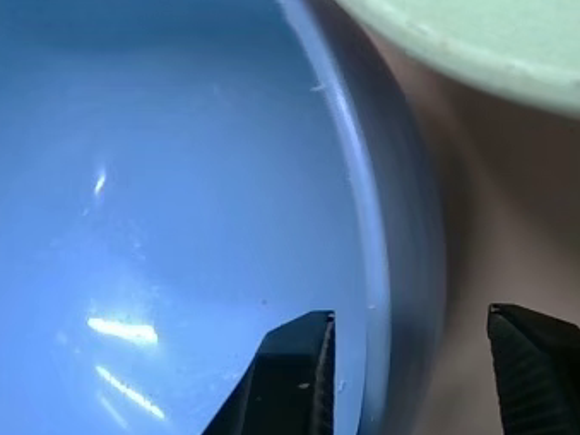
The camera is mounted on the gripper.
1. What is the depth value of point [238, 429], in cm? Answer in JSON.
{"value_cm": 7.0}
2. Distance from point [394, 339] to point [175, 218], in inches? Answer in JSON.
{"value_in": 4.5}
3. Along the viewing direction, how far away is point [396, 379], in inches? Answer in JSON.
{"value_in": 3.3}
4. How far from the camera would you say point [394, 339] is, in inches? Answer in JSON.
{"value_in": 3.2}
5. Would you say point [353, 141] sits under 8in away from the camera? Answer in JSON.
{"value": true}
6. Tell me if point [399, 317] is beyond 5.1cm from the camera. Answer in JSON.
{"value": true}
